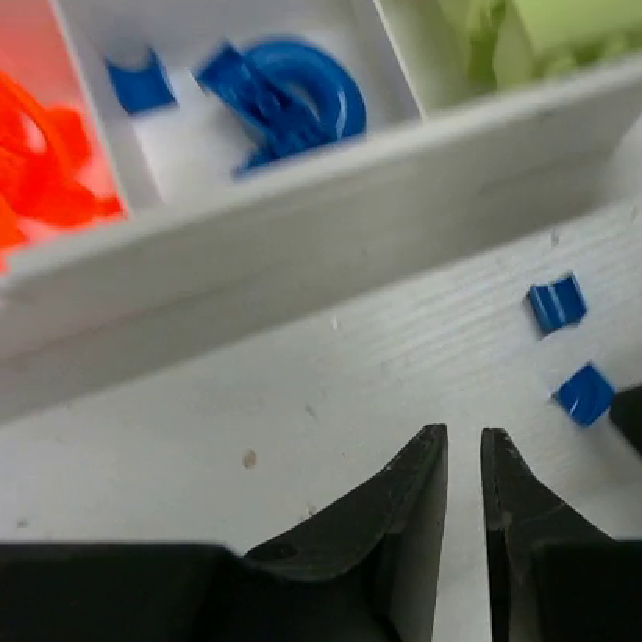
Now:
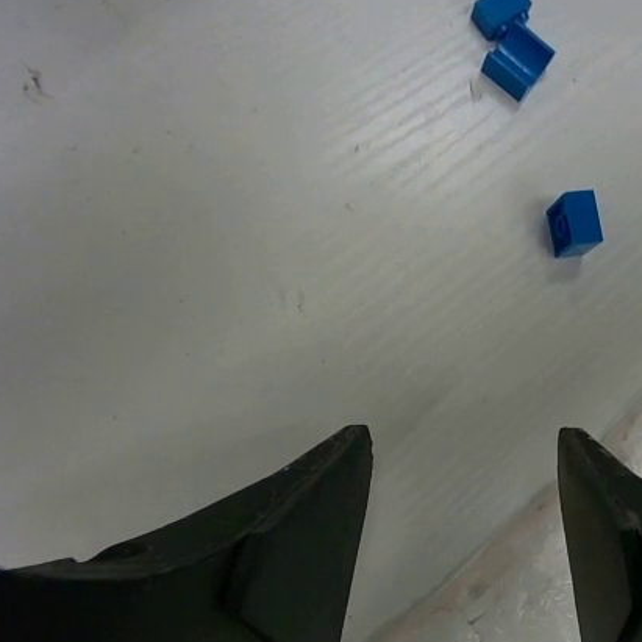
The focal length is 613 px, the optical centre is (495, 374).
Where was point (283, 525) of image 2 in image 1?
on the gripper
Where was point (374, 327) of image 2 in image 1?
out of view
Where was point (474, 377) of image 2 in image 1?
out of view
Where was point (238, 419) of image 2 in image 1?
out of view
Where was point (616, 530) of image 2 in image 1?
on the gripper
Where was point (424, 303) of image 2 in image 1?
out of view
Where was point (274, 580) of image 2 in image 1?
on the gripper
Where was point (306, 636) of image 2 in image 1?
on the gripper
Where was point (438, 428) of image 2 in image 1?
out of view
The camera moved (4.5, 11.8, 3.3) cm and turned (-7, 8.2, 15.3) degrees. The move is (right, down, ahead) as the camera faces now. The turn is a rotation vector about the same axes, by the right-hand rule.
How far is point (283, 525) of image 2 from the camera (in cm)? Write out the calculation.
Same point in image 1: it moves with the camera, so can't triangulate
Depth ≈ 8.9 cm
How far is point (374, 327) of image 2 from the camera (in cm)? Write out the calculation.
Same point in image 1: out of view, so can't triangulate
Depth ≈ 17.6 cm
